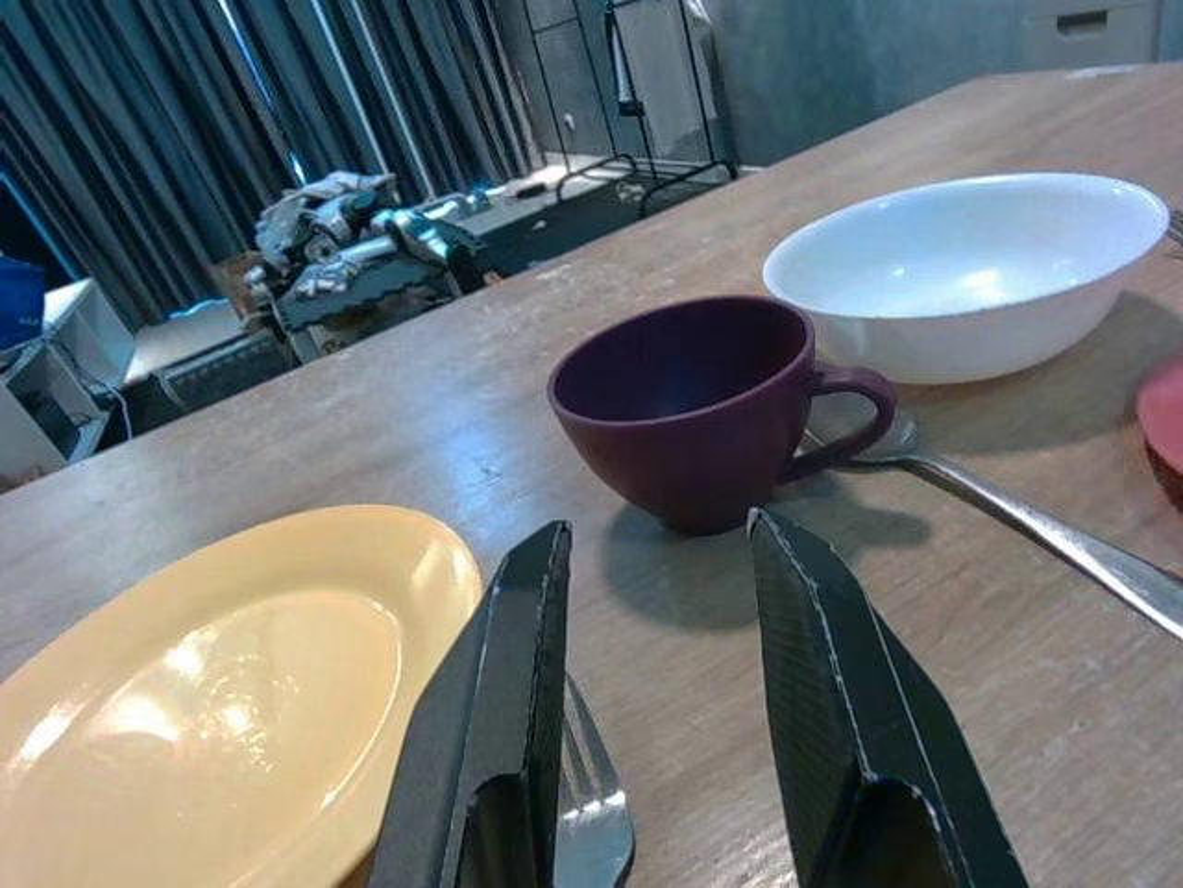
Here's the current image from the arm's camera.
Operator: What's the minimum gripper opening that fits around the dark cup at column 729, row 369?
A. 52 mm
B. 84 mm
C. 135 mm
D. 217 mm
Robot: B.
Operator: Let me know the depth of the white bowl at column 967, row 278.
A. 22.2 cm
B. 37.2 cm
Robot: B.
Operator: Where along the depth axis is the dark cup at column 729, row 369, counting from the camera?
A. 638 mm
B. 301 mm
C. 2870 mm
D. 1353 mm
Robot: B.
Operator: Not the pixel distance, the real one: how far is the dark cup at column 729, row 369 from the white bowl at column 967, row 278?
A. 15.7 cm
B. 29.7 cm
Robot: A.
